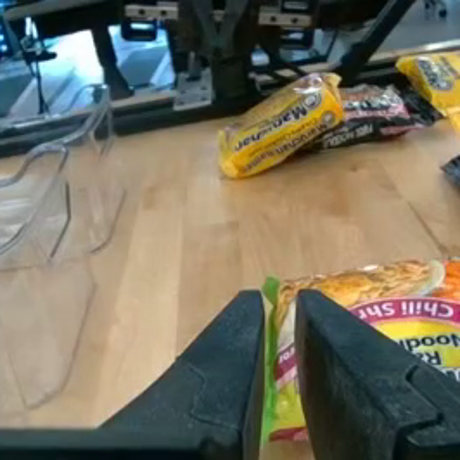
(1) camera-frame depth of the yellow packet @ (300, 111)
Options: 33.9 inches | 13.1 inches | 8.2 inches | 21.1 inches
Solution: 21.1 inches
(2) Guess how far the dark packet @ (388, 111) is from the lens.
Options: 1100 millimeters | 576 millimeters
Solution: 576 millimeters
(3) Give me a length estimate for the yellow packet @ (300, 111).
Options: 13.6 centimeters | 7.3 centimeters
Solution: 13.6 centimeters
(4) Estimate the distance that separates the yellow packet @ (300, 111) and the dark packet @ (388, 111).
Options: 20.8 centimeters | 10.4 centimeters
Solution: 10.4 centimeters
